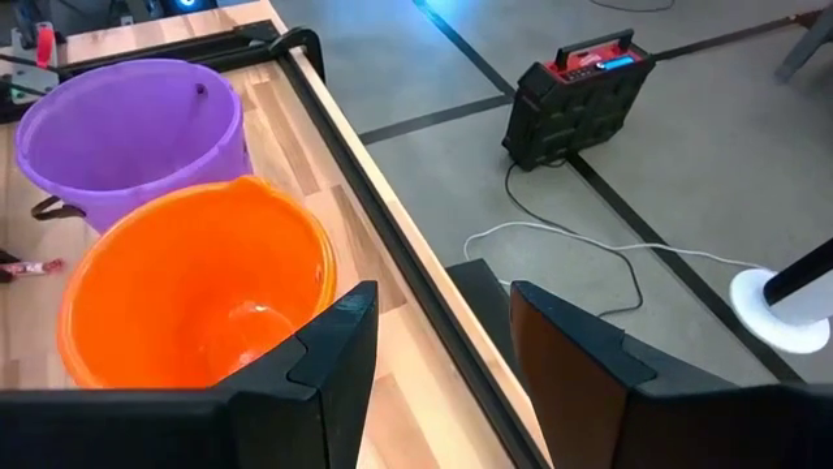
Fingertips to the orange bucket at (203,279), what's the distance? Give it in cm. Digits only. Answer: 30.6
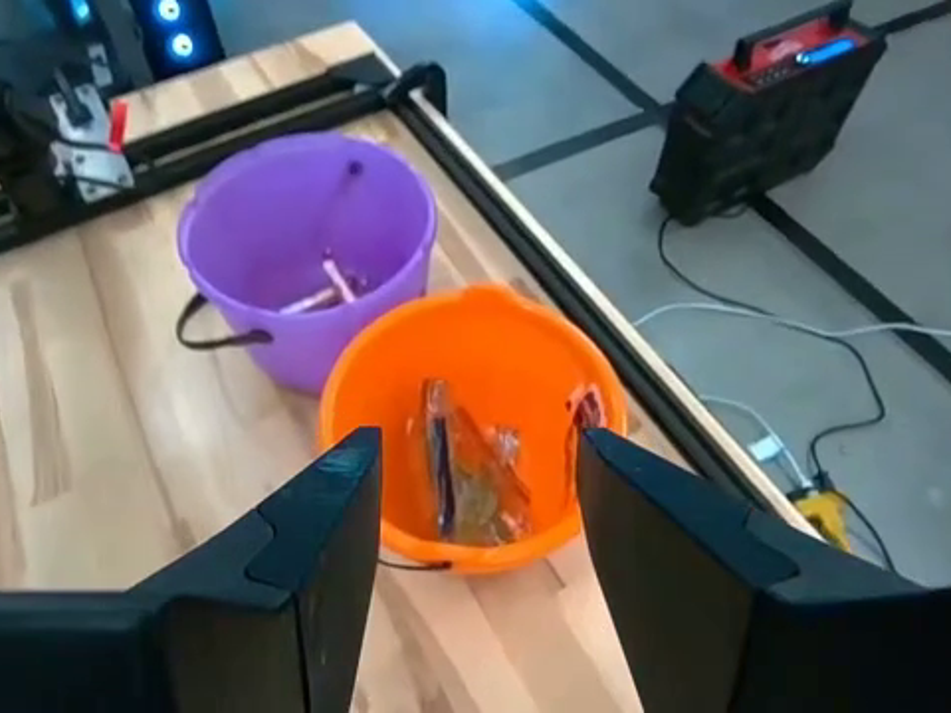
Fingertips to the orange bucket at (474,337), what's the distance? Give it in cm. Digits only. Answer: 30.5
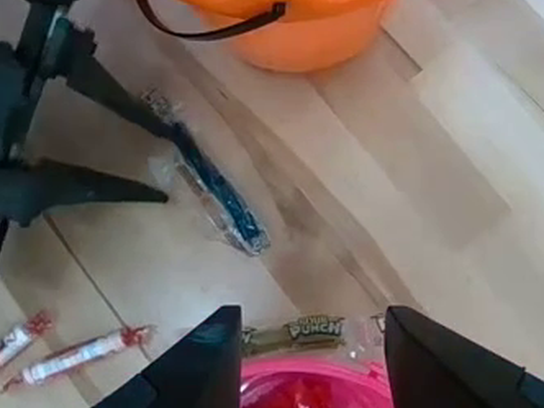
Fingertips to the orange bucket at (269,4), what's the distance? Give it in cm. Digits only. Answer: 12.4
